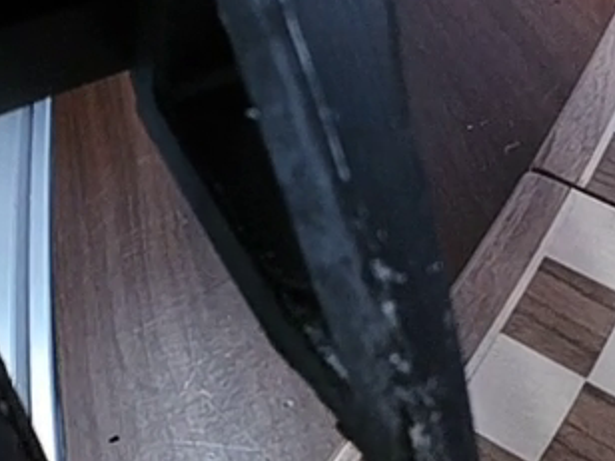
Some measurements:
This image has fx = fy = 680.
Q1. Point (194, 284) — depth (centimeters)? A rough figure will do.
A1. 26 centimetres

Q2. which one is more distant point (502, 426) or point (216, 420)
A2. Point (216, 420)

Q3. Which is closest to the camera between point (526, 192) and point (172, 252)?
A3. Point (526, 192)

